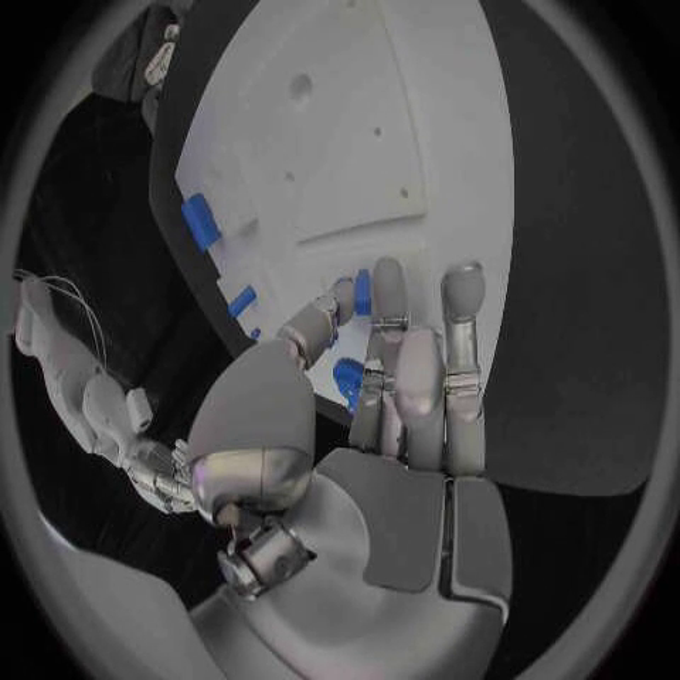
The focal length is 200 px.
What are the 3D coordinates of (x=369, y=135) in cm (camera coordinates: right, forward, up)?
(1.4, 7.7, 8.6)

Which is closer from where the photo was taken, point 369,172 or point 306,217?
point 369,172

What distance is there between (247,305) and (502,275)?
0.822 ft

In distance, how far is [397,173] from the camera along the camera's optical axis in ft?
0.27

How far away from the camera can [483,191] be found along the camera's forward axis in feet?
0.23

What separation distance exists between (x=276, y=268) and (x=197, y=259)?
1.001 ft

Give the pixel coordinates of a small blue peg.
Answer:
(363, 292)

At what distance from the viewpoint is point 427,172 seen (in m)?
0.08

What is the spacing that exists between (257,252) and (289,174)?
0.337ft

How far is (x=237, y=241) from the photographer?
0.674 ft

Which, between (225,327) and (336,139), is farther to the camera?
(225,327)

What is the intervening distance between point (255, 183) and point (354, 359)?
6.85 inches

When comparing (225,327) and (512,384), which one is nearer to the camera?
(512,384)

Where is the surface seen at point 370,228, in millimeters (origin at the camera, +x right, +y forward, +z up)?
(18, 118, 59)

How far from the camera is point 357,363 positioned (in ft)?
0.68

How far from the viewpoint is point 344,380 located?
0.22 m

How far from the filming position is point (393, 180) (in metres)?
0.09

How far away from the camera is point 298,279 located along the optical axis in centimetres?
18.3
